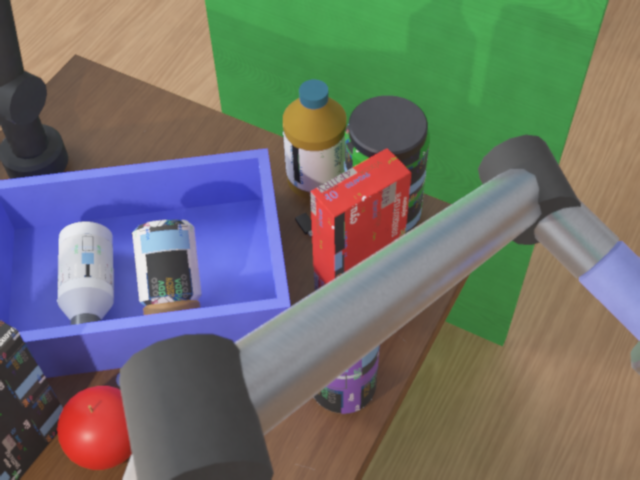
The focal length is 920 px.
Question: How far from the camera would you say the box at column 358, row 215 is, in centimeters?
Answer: 84.4 cm

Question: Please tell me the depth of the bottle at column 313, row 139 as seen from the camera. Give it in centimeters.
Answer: 96.4 cm

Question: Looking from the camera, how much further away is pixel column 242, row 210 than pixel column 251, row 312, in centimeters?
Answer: 15.8 cm

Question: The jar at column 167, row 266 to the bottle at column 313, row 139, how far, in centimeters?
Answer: 20.4 cm

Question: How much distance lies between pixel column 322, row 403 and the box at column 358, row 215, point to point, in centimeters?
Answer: 18.8 cm

